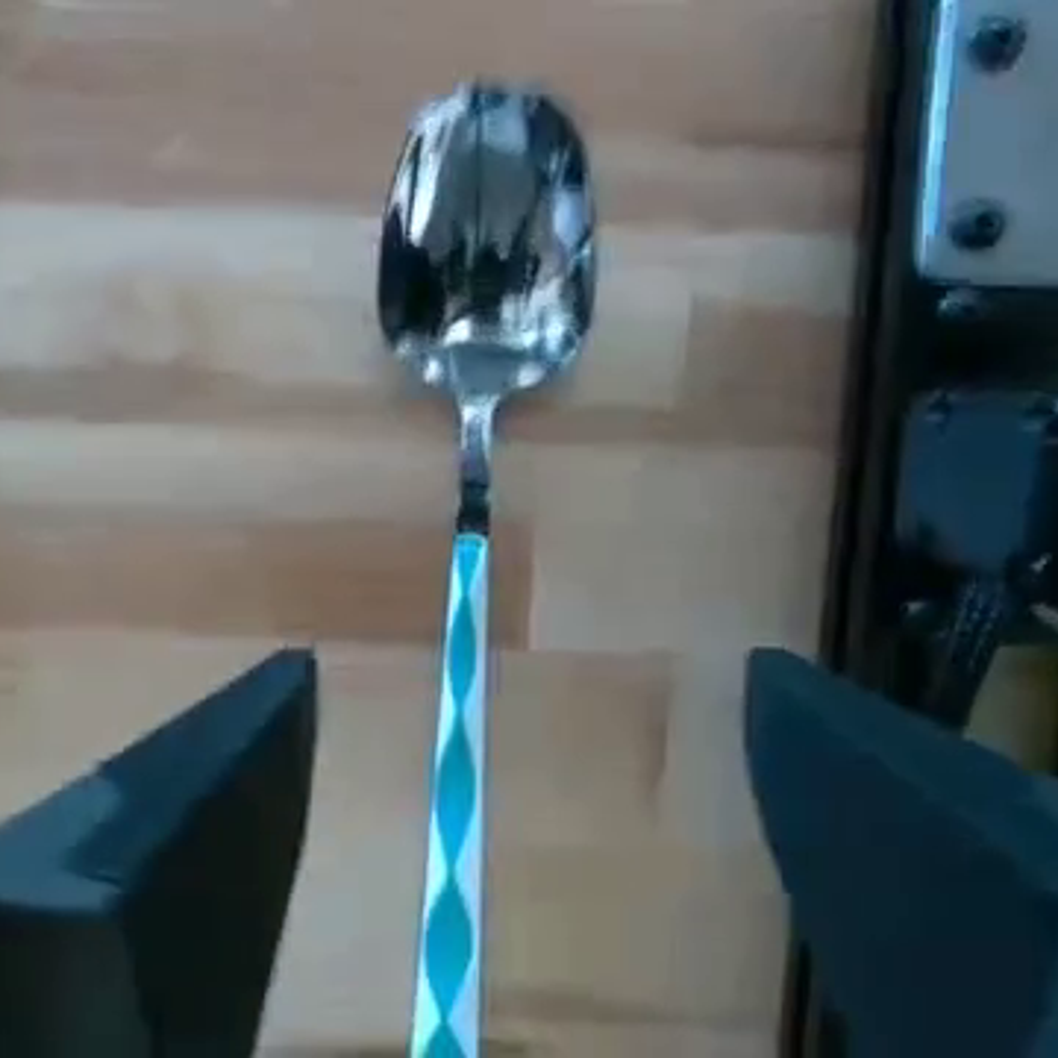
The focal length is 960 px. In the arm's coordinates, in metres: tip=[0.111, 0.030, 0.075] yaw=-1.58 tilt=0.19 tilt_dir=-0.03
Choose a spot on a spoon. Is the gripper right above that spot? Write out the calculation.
Spoon: at (477, 442)
Where the gripper would land: (502, 546)
Error right in the image ≈ -0.005 m
Error up in the image ≈ 0.022 m
Image right, in the arm's axes = (cos(yaw), sin(yaw)) = (cos(-1.58), sin(-1.58)) = (-0.009, -1.000)
Image up, in the arm's axes = (-sin(yaw), cos(yaw)) = (1.000, -0.009)
Move = error right × image right + error up × image up = -0.005 × (-0.009, -1.000) + 0.022 × (1.000, -0.009) = (0.022, 0.005) m
Goal = tip + move = (0.111, 0.030) + (0.022, 0.005) = (0.133, 0.035) m
Length of the move = √(0.022² + 0.005²) = 0.023 m
Lined up (within 0.02 m)? 0.023 ≥ 0.02, so no
